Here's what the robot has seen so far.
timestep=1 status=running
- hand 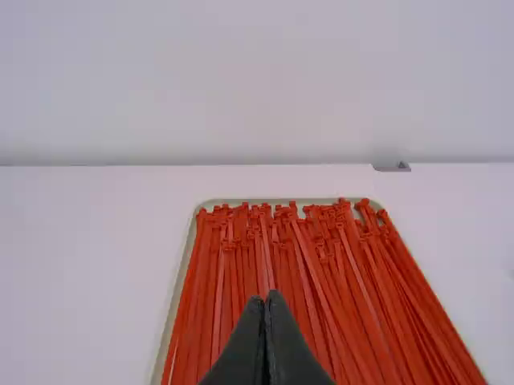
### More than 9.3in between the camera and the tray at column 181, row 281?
Yes

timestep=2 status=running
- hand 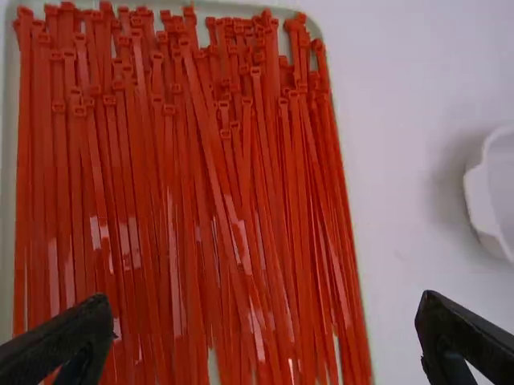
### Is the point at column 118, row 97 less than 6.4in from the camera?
No

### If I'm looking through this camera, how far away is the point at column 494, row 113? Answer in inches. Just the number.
14.2

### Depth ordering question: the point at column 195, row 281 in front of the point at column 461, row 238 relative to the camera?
Yes

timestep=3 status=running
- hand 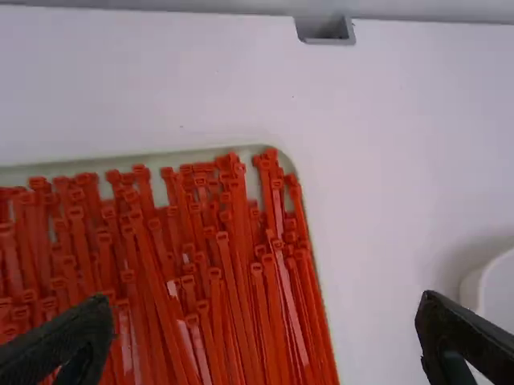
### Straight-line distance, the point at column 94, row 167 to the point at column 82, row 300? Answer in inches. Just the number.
3.7

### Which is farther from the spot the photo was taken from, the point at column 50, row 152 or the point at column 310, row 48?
point at column 310, row 48

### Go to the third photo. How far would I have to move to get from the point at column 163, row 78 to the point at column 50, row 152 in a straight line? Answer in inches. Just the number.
4.1

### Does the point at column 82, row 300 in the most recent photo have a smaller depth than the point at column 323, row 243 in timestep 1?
Yes

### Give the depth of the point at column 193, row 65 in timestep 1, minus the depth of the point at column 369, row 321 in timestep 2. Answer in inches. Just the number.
8.7

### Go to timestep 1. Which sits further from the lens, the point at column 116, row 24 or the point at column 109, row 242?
point at column 116, row 24

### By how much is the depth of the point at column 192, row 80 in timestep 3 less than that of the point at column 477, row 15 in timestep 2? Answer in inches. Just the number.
4.4

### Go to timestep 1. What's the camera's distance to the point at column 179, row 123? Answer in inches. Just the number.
21.4

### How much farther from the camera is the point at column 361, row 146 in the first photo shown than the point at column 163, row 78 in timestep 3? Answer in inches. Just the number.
12.5

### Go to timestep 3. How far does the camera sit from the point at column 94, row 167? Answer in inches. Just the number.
9.0

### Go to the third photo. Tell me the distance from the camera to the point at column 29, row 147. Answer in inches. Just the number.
8.8

